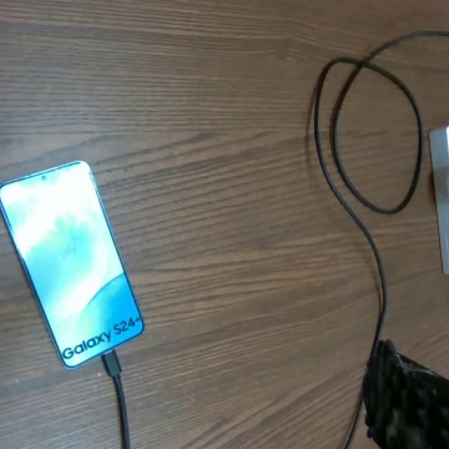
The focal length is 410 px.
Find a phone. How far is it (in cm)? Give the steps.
Position in the image: (50, 201)
Opposite edges: (40, 172), (102, 353)
Apparent span = √((102 − 40)² + (353 − 172)²) = 191 px
Actual span ≈ 15.6 cm
Depth = focal length × actual span ÷ apparent span = 410 × 15.6 ÷ 191 = 33.5 cm
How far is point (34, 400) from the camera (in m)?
0.323
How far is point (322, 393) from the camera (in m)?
0.462
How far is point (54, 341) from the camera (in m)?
0.324
